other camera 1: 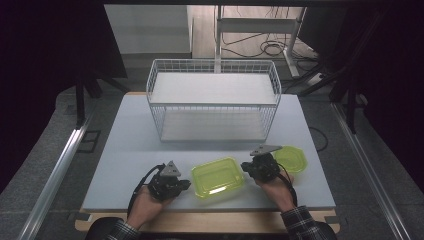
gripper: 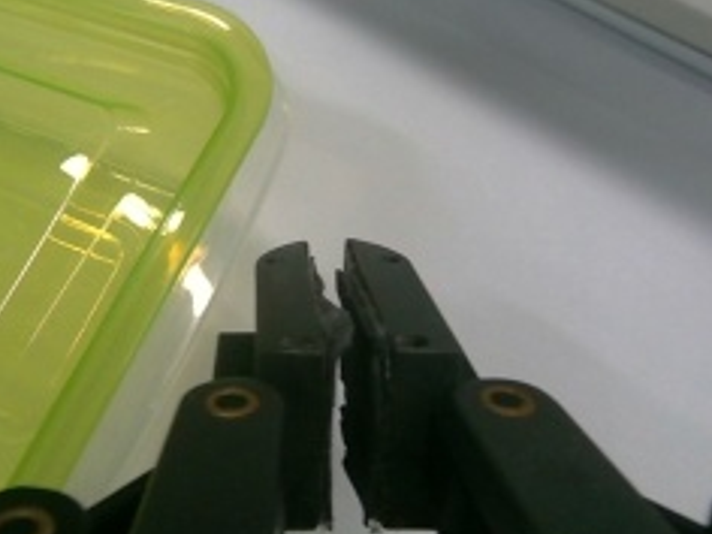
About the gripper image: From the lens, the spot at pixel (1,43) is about 17.9 centimetres away.
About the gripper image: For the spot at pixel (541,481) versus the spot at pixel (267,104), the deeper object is the spot at pixel (267,104).
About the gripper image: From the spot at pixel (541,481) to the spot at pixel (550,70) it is 14.2 centimetres.
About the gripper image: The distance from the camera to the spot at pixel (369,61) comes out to 17.8 centimetres.
